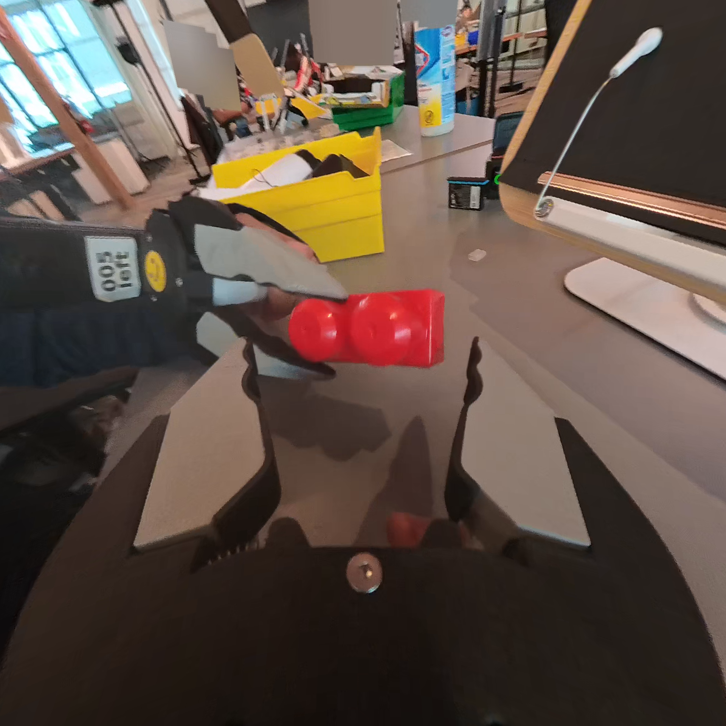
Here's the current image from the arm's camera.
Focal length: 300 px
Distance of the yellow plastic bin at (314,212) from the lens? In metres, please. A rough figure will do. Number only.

0.35

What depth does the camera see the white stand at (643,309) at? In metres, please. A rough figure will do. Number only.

0.24

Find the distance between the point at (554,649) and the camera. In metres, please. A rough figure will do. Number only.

0.04

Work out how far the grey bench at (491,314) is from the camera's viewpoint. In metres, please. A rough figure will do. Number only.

0.28

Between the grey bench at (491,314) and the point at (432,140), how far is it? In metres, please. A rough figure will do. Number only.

0.67

